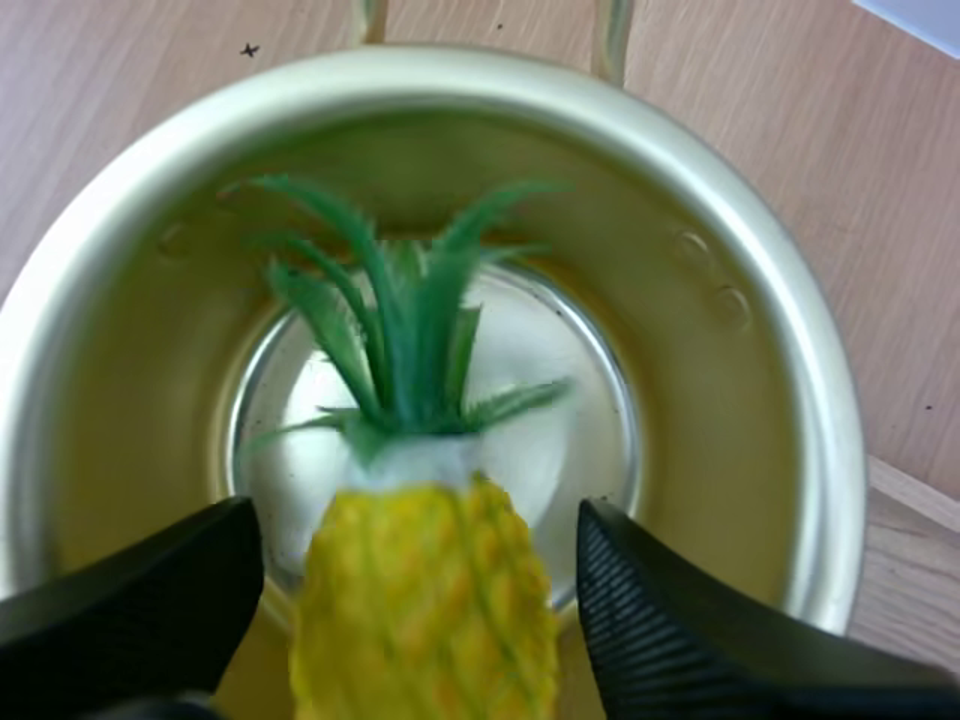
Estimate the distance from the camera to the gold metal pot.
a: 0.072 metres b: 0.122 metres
b
